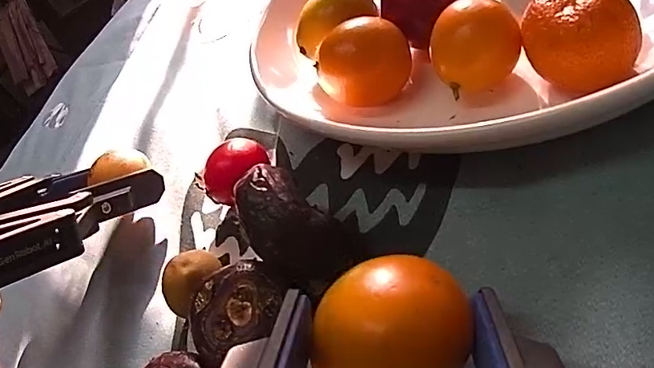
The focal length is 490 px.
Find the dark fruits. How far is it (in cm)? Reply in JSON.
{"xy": [288, 217], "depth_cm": 15.3}
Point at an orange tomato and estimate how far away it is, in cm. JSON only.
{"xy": [393, 329], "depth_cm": 10.3}
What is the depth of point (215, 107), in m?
0.29
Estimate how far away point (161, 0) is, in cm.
46.0
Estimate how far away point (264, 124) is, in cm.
25.4
